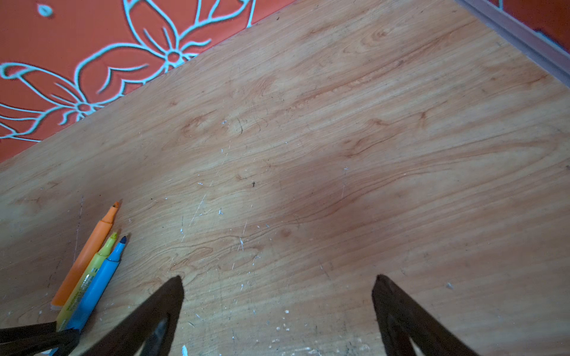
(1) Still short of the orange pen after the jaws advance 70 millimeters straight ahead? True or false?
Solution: true
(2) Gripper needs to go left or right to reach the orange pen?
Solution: The lateral correction needed for the orange pen is to the left.
